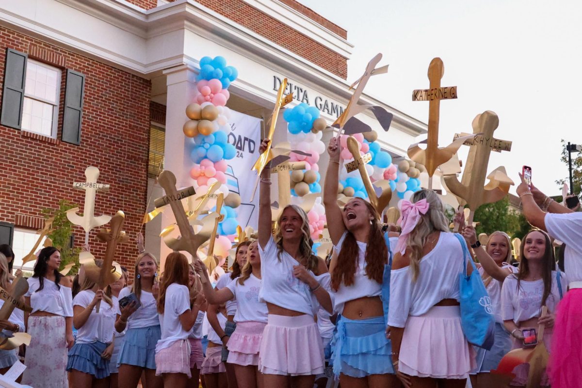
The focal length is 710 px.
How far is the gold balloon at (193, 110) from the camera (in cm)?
1324.2
